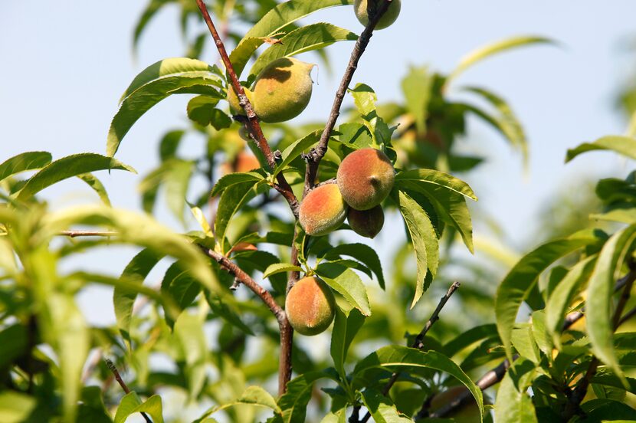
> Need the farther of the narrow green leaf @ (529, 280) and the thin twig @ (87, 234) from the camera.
thin twig
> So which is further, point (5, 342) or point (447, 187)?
point (447, 187)
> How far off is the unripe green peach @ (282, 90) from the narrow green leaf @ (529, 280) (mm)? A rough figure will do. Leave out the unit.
233
